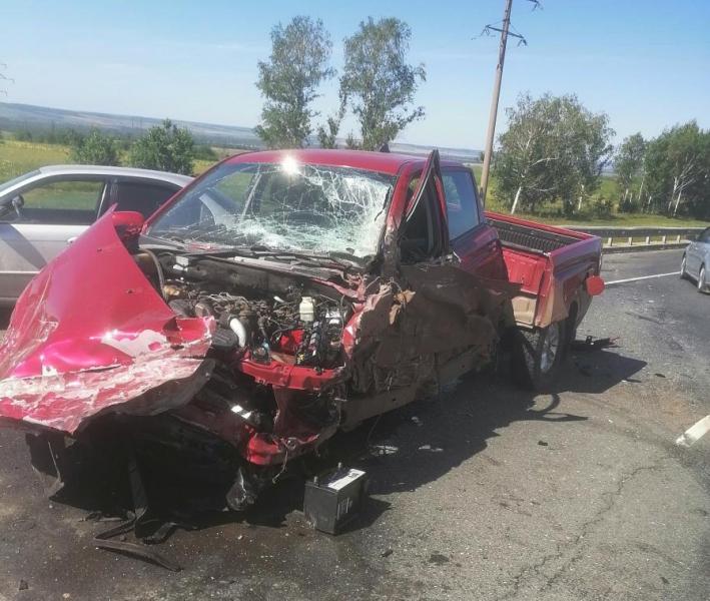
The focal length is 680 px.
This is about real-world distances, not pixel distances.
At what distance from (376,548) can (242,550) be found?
2.25 ft

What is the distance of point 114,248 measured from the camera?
392cm

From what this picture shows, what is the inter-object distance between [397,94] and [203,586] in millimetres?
38451

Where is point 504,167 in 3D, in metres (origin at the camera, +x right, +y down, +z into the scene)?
(10.21, -9.08, 46.41)

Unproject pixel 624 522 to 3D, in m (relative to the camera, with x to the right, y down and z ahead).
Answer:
(1.65, 1.35, 4.14)

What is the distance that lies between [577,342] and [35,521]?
6300 millimetres

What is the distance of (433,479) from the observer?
4.44m

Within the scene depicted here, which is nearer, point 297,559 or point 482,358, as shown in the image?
point 297,559

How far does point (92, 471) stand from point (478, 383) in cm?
389

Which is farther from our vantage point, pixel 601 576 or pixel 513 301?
pixel 513 301

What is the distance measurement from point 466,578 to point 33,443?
2.40 metres

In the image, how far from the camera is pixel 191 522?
3578mm

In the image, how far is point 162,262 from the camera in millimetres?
4320

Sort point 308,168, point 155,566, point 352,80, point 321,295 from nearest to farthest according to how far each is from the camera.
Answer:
point 155,566
point 321,295
point 308,168
point 352,80

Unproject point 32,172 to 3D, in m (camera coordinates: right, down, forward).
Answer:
(-3.30, -1.30, 6.93)

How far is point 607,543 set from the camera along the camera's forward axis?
3852mm

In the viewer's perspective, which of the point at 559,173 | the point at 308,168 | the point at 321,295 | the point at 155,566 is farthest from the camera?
the point at 559,173

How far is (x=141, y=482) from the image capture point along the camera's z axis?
3.48 m

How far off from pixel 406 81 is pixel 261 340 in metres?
37.6

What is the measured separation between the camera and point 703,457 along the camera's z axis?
540 centimetres

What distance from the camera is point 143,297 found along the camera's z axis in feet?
11.5

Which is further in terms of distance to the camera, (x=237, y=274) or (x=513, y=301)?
(x=513, y=301)

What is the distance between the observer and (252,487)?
3521 millimetres
